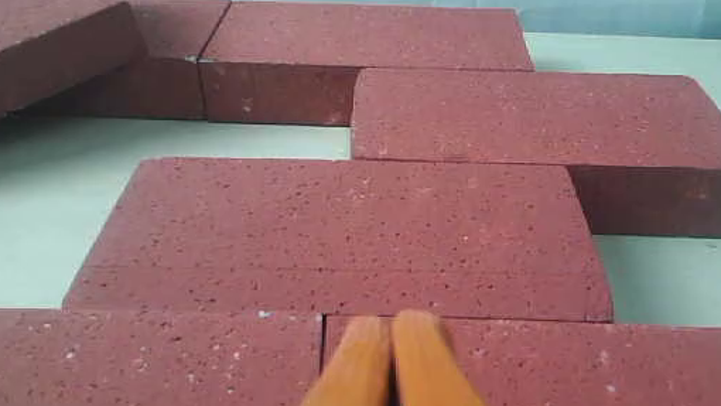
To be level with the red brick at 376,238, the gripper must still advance 20 centimetres.
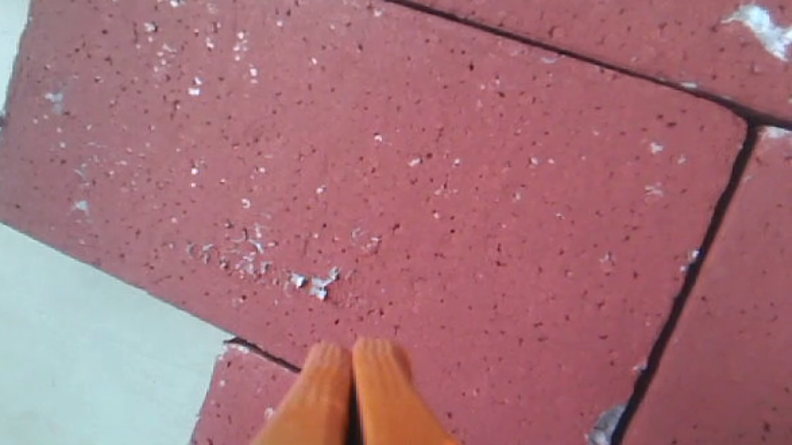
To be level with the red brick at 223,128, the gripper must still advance 12 centimetres.
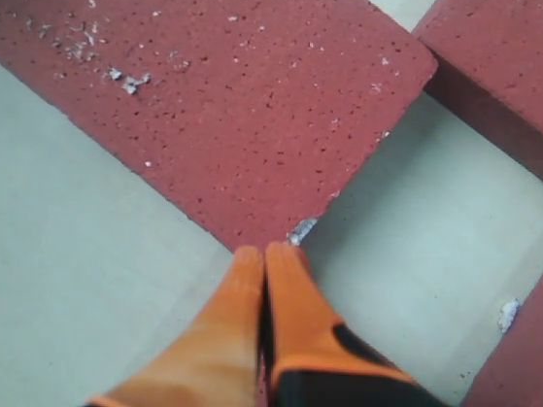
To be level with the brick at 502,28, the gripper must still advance 11 centimetres.
